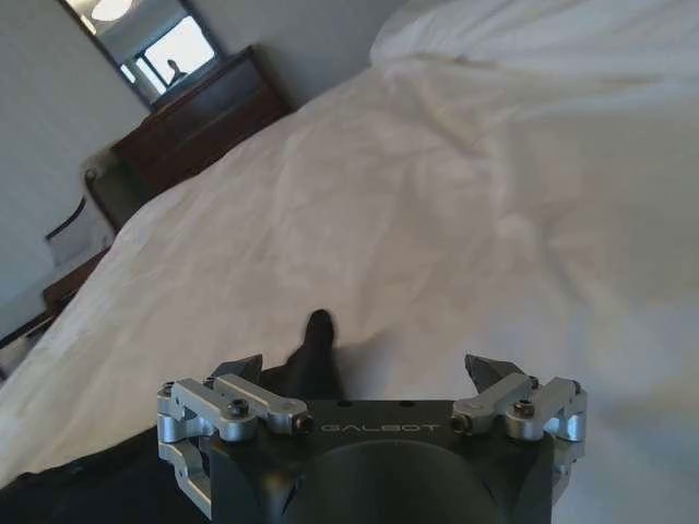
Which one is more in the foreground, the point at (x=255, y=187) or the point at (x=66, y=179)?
the point at (x=255, y=187)
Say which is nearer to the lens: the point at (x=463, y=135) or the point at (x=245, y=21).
the point at (x=463, y=135)
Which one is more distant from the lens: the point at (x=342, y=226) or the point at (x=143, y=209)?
the point at (x=143, y=209)
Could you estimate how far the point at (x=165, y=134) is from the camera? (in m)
2.82m
